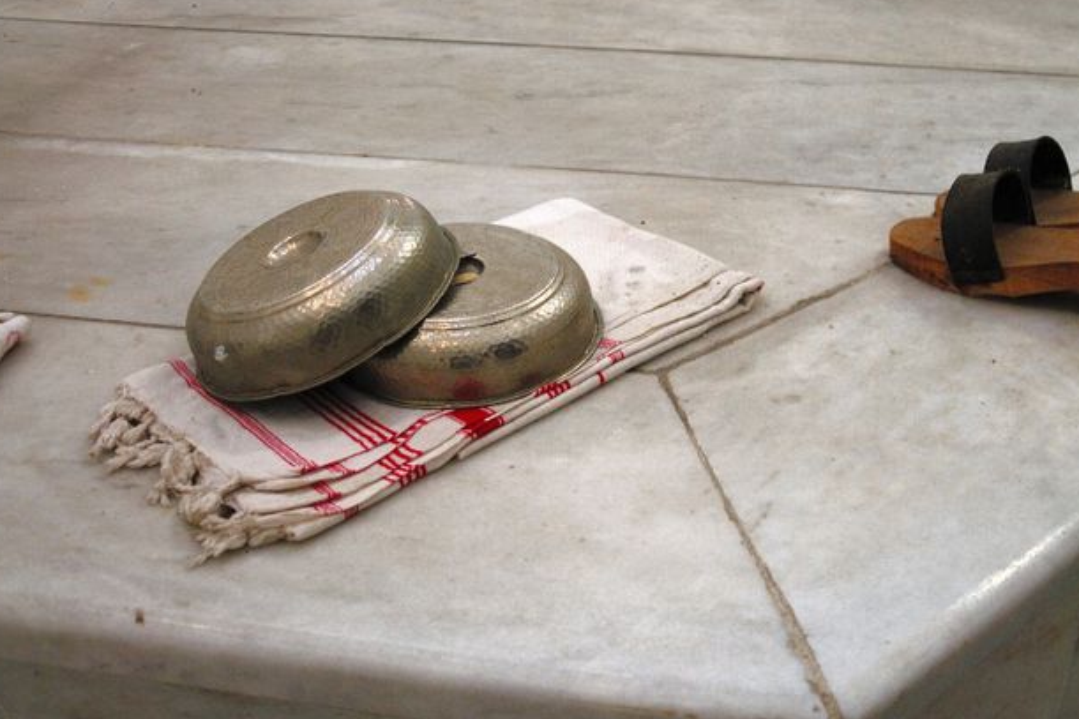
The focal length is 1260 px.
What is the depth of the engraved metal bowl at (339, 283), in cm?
119.0
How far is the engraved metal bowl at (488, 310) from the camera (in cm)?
122.7
